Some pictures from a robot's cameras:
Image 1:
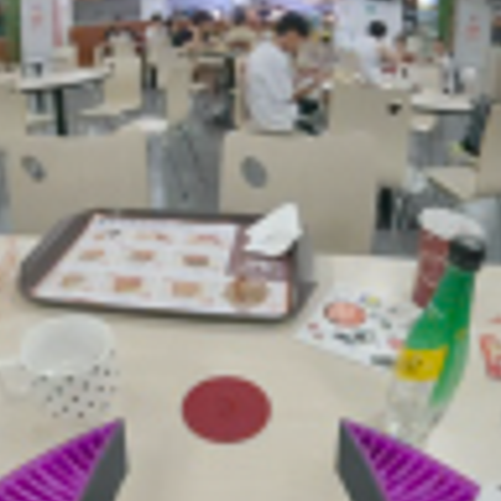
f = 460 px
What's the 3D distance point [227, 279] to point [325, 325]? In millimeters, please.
Around 158mm, point to point.
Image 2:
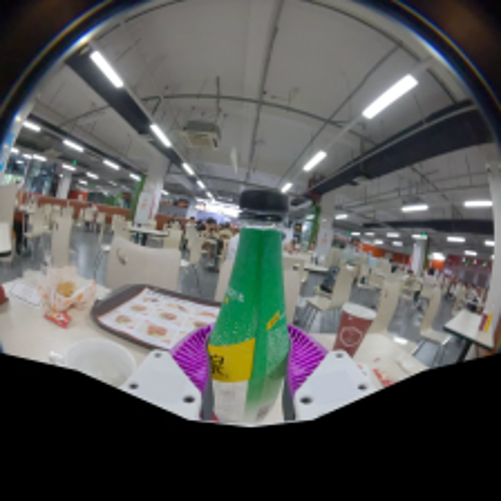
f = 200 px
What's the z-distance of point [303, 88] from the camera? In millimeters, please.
Point [303, 88] sits about 2267mm away.
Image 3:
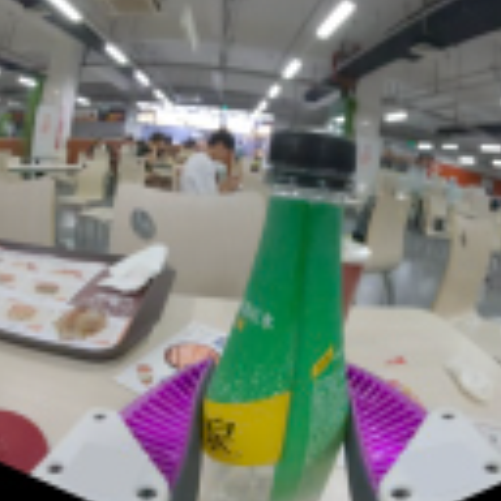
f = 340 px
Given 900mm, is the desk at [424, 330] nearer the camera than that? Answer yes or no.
yes
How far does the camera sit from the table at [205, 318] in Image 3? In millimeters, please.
420mm or so.
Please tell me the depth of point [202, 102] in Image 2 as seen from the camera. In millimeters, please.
It's 3118mm away.
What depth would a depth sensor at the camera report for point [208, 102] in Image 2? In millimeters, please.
3110mm or so.
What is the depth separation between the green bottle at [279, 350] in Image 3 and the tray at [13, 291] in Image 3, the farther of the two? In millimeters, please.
It's 277mm farther away.
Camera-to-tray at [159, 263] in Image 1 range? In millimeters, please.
Roughly 665mm from the viewpoint.
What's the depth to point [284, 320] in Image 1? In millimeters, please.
Around 555mm.
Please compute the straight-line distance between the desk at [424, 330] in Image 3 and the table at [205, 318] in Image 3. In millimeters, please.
Estimated: 309mm.
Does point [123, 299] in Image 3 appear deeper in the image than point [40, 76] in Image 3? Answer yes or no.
no
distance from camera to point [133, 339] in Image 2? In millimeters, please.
Depth: 276mm.
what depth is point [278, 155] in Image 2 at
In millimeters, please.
It's roughly 4946mm from the lens.
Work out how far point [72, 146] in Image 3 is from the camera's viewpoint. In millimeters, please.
Roughly 5787mm.
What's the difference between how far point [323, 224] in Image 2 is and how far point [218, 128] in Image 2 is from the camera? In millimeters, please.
Point [323, 224] in Image 2 is farther by 2656mm.
